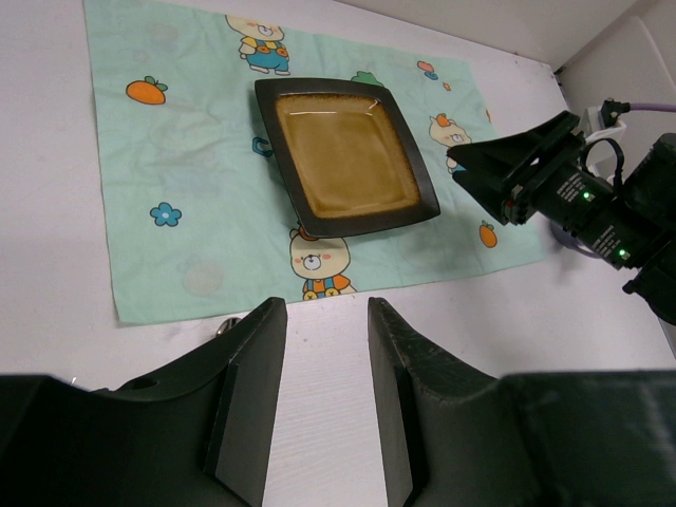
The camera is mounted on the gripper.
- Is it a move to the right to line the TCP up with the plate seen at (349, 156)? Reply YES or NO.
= YES
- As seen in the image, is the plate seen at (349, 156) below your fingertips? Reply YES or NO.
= NO
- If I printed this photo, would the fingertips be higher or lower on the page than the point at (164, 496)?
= higher
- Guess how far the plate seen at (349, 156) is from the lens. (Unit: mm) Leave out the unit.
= 494
